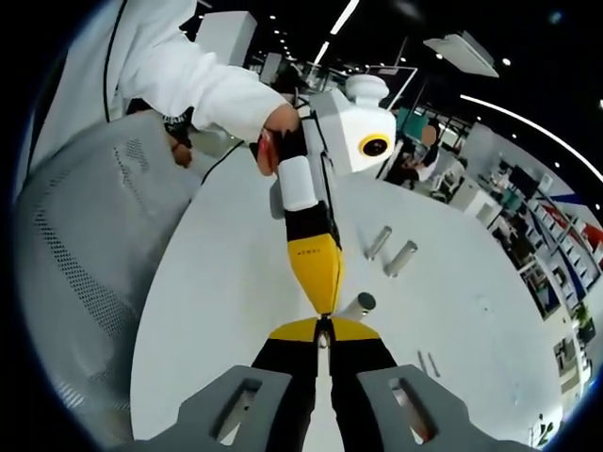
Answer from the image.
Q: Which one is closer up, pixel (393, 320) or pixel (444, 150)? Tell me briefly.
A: In the comparison between pixel (393, 320) and pixel (444, 150), the closer to the camera is pixel (393, 320).
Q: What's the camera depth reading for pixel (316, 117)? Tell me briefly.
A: The distance from the camera to pixel (316, 117) is 13.4 centimeters.
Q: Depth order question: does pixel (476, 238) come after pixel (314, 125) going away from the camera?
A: Yes
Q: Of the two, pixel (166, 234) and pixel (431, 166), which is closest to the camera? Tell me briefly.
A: For pixel (166, 234) versus pixel (431, 166), closer to the camera is pixel (166, 234).
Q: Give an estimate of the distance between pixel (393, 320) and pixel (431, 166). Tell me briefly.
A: Pixel (393, 320) and pixel (431, 166) sit about 230.8 centimeters from each other.
